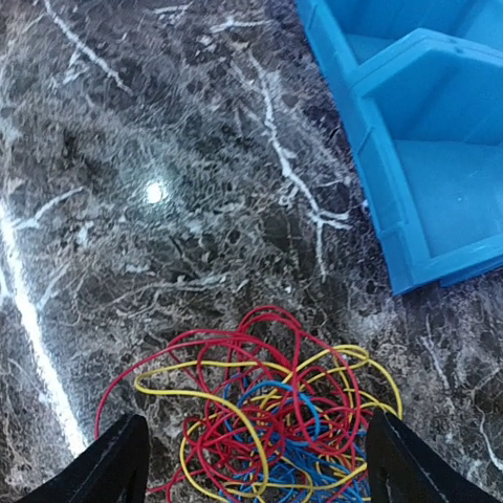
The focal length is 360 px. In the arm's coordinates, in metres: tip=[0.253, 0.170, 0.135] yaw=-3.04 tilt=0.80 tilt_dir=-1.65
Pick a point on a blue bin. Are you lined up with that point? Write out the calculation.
Blue bin: at (474, 140)
Going straight down, the gripper lands at: (223, 404)
Error right in the picture: about 0.248 m
Error up in the picture: about 0.228 m
Picture right, in the arm's axes = (cos(yaw), sin(yaw)) = (cos(-3.04), sin(-3.04)) = (-0.995, -0.101)
Picture up, in the arm's axes = (-sin(yaw), cos(yaw)) = (0.101, -0.995)
Move = error right * picture right + error up * picture up = 0.248 * (-0.995, -0.101) + 0.228 * (0.101, -0.995) = (-0.224, -0.252) m
New position = tip + move = (0.253, 0.170) + (-0.224, -0.252) = (0.029, -0.082) m
Length of the move = sqrt((-0.224)^2 + (-0.252)^2) = 0.337 m
Lined up (within 0.02 m)? 0.337 >= 0.02, so no
